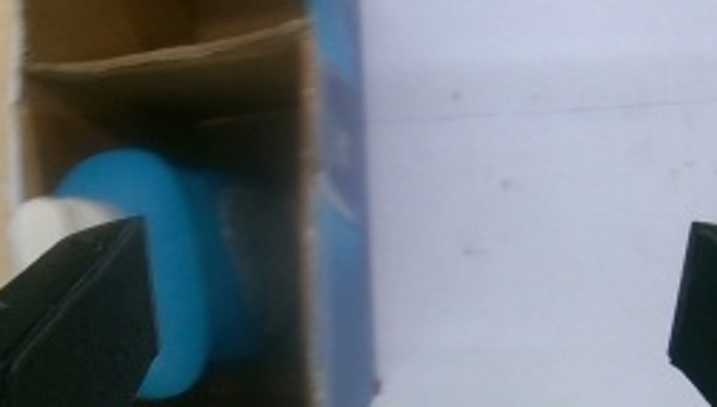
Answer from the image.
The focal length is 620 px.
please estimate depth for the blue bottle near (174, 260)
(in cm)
20.7 centimeters

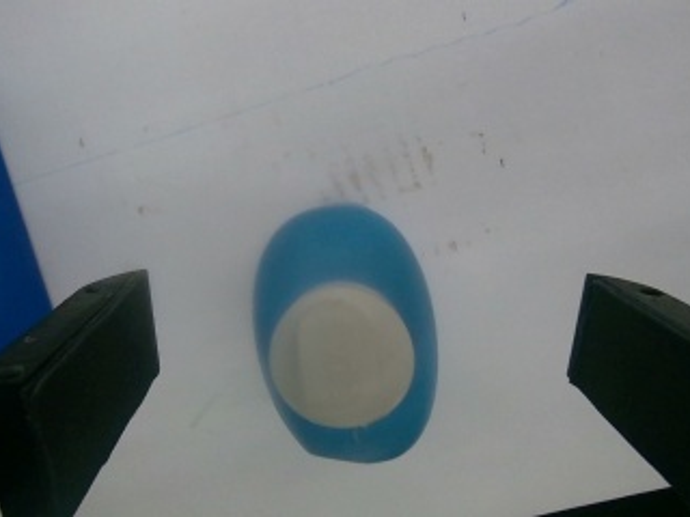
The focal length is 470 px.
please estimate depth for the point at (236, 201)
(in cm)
28.1 centimeters

